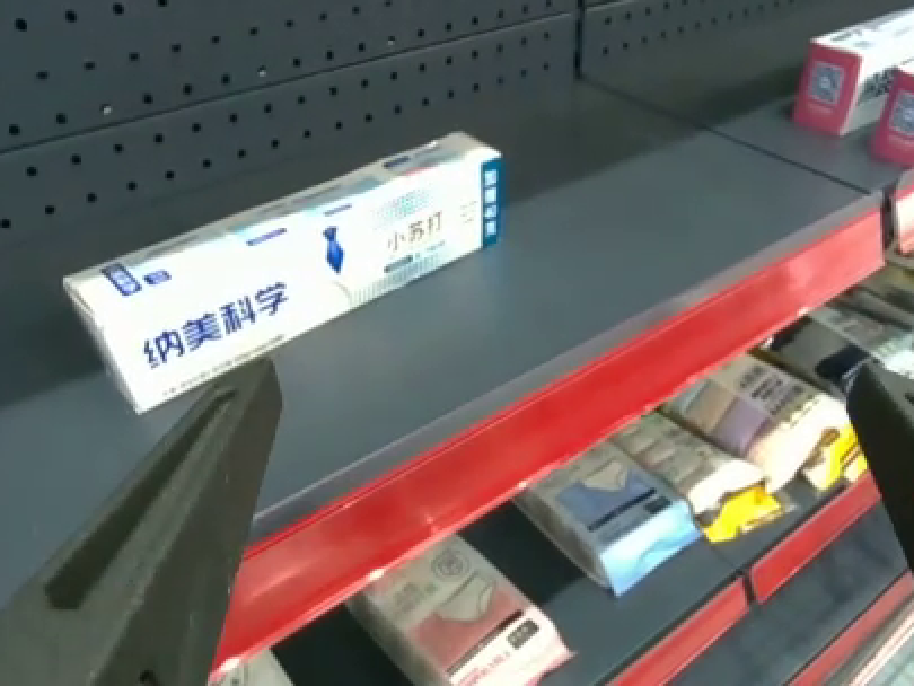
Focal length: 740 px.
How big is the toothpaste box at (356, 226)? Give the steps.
Real span ≈ 20.2 cm
Edge pixels: (100, 346), (499, 160)
Apparent span = √((499 − 100)² + (346 − 160)²) = 440 px
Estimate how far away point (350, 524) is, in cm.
28.0
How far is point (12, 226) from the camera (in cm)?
42.9
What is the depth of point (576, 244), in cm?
39.8
